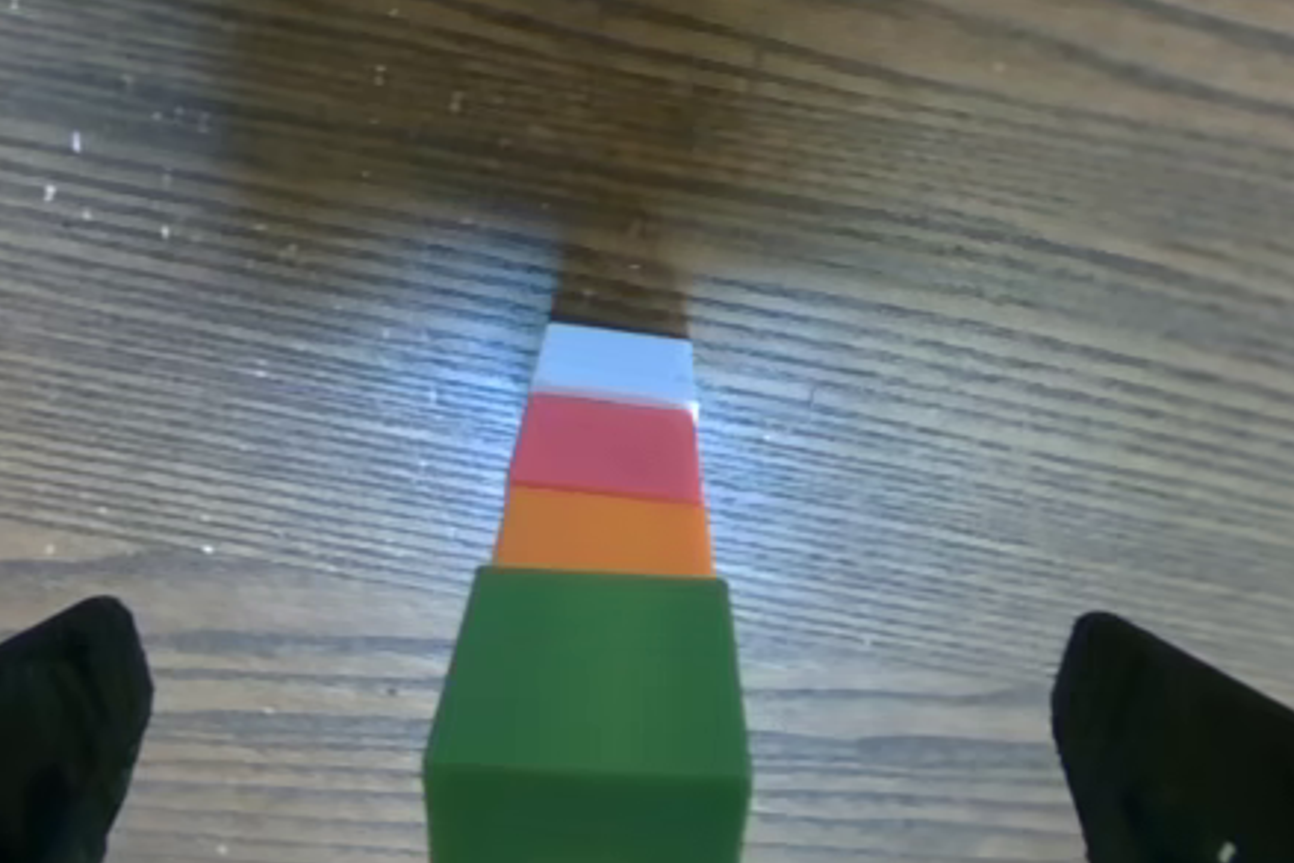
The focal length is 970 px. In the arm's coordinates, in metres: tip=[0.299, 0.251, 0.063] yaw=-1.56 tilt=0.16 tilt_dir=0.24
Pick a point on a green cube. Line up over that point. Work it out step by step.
Green cube: pixel (590, 705)
Spot straight below the gripper: (596, 656)
Gap right in the image ≈ -0.001 m
Gap up in the image ≈ 0.002 m
Image right, in the arm's axes = (cos(yaw), sin(yaw)) = (cos(-1.56), sin(-1.56)) = (0.011, -1.000)
Image up, in the arm's axes = (-sin(yaw), cos(yaw)) = (1.000, 0.011)
Move = gap right * image right + gap up * image up = -0.001 * (0.011, -1.000) + 0.002 * (1.000, 0.011) = (0.002, 0.001) m
Goal = tip + move = (0.299, 0.251) + (0.002, 0.001) = (0.301, 0.252) m
Distance to move = sqrt(0.002^2 + 0.001^2) = 0.002 m
Lined up before moving (within 0.02 m)? 0.002 < 0.02, so yes
